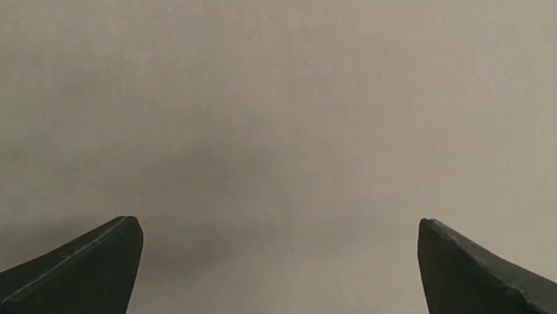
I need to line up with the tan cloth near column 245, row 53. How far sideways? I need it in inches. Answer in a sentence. Lining my fingers up with the tan cloth near column 245, row 53 takes a sideways move of 0.7 in to the left.
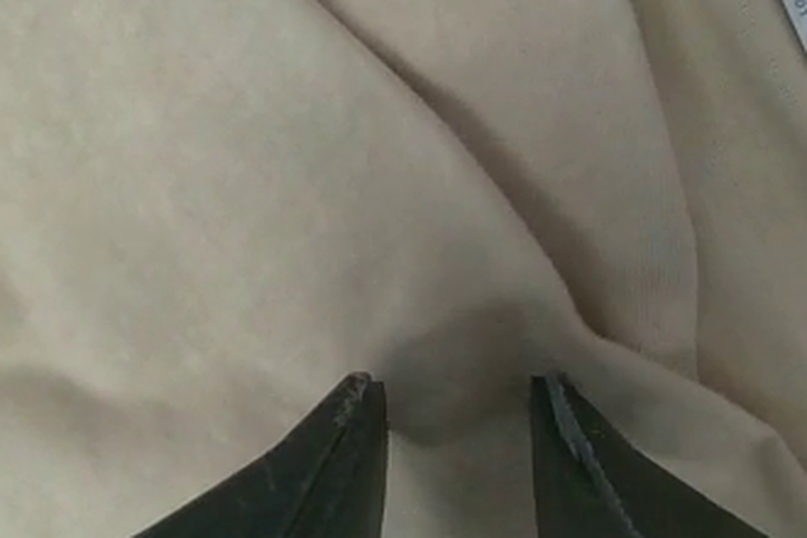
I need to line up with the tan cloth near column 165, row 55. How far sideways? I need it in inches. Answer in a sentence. Lining my fingers up with the tan cloth near column 165, row 55 takes a sideways move of 1.7 in to the left.
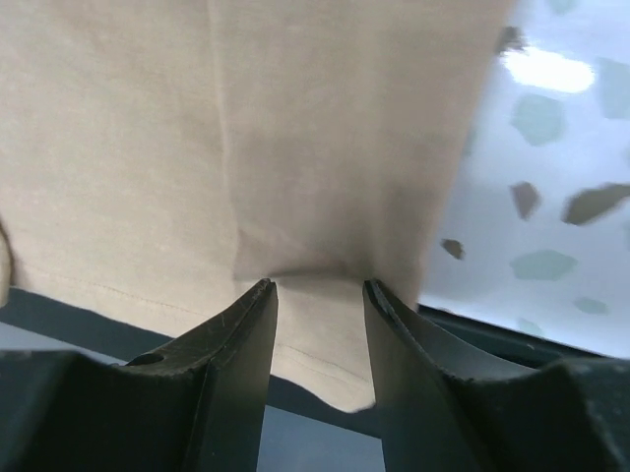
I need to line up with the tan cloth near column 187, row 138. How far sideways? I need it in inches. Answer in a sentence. Lining my fingers up with the tan cloth near column 187, row 138 takes a sideways move of 1.7 in to the left.
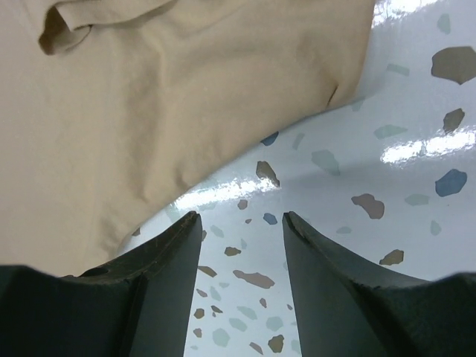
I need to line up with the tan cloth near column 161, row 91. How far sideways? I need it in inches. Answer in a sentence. Lining my fingers up with the tan cloth near column 161, row 91 takes a sideways move of 2.1 in to the left.
